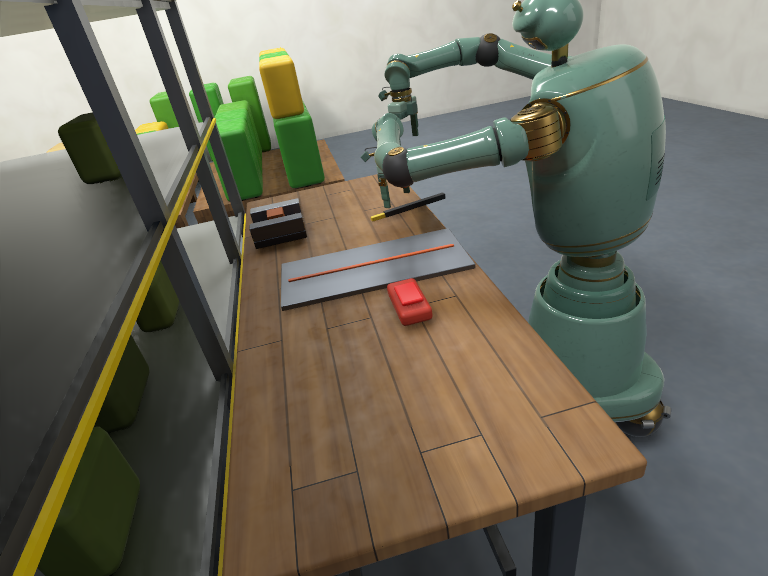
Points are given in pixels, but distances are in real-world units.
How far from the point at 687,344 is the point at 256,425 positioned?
72.95 inches

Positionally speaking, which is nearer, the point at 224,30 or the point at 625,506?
the point at 625,506

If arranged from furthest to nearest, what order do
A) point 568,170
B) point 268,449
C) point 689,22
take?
point 689,22, point 568,170, point 268,449

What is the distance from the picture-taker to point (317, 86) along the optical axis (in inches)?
212.52

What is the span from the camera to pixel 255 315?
3.631 feet

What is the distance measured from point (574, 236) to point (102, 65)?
4.053 feet

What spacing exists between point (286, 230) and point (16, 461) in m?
0.892

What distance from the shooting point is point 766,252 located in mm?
2389

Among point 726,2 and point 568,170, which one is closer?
point 568,170

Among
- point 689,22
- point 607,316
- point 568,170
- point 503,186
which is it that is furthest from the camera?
point 689,22

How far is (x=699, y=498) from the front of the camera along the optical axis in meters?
1.391

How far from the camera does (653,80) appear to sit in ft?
3.467

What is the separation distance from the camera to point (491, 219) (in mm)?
3166

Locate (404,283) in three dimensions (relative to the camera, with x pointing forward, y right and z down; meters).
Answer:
(1.067, 0.047, -0.010)

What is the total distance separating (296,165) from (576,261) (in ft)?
9.343

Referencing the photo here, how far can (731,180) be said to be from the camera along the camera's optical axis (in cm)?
313.9

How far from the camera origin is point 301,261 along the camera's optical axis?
1.276 meters

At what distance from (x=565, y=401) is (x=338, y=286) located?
58.7cm

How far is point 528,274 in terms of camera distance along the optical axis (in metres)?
2.535

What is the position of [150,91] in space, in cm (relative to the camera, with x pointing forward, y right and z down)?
(504.8, -253.5, -213.3)

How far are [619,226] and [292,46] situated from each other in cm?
497.6

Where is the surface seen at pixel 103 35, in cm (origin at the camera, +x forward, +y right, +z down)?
(471.4, -284.3, -255.9)

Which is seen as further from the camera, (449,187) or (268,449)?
(449,187)
